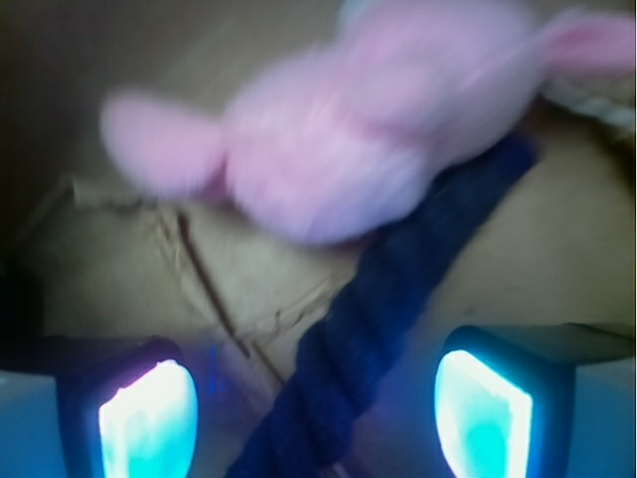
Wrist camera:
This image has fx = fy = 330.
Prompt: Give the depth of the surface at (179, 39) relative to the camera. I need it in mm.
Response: 84mm.

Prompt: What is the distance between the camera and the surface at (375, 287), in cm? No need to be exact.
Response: 6cm.

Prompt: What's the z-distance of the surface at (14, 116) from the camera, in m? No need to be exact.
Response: 0.08m.

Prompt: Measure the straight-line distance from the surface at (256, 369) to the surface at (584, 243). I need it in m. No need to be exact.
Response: 0.09m.

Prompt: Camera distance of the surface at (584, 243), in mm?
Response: 77mm.

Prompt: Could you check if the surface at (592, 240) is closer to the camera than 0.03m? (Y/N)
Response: N.

